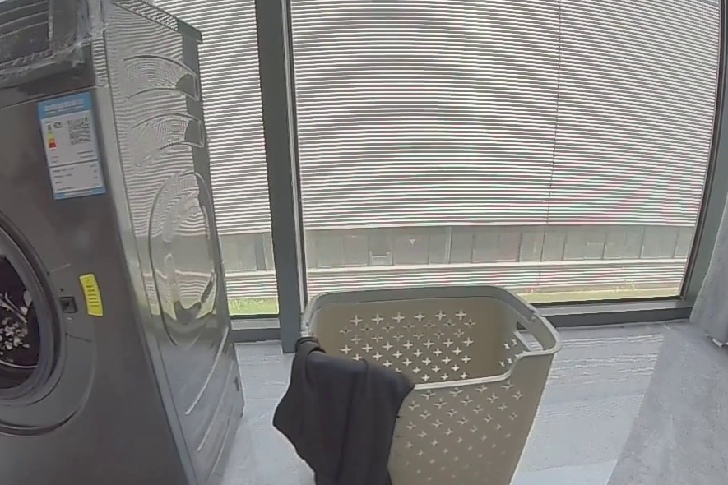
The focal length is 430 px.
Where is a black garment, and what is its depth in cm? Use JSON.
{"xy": [344, 431], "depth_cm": 54.6}
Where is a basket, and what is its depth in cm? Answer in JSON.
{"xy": [458, 397], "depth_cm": 57.2}
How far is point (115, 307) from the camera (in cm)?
48.7
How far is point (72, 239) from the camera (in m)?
0.45
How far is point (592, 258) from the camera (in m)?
1.28
